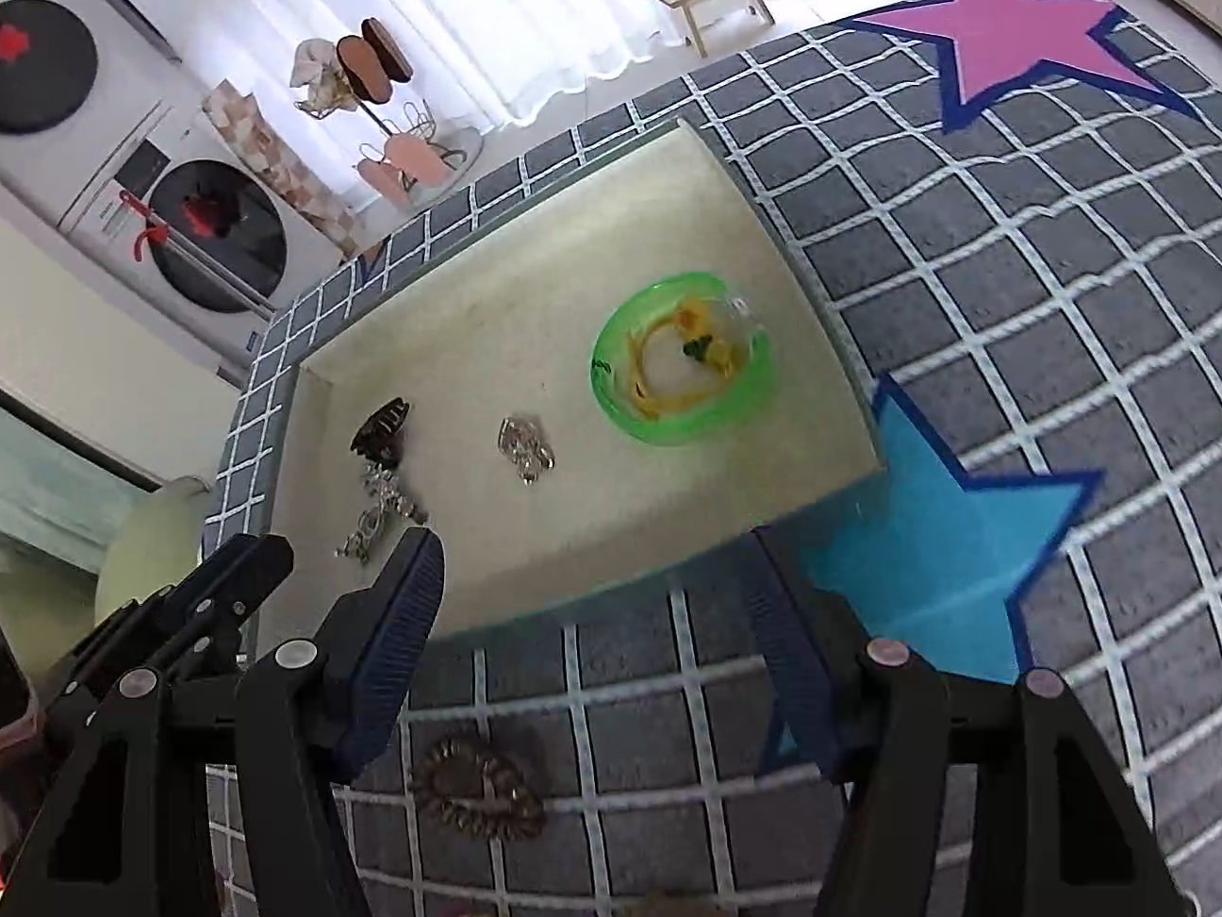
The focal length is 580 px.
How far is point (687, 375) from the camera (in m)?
0.22
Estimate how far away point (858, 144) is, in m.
0.24
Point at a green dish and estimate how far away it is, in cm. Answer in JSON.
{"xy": [753, 384], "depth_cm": 19.9}
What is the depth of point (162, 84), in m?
1.34
